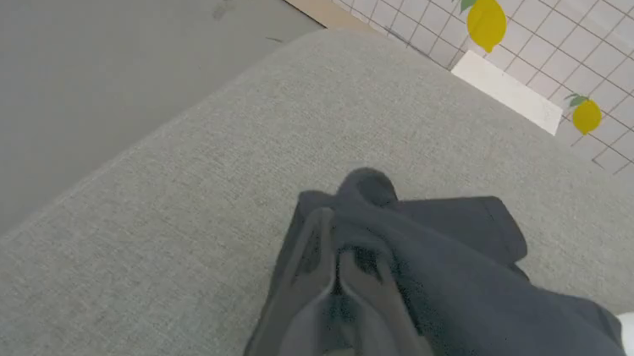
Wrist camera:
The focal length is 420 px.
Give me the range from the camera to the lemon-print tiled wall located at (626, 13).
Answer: approximately 26.4 in
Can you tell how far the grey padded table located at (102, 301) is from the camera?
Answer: approximately 7.4 in
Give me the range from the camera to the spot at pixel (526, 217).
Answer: approximately 11.3 in
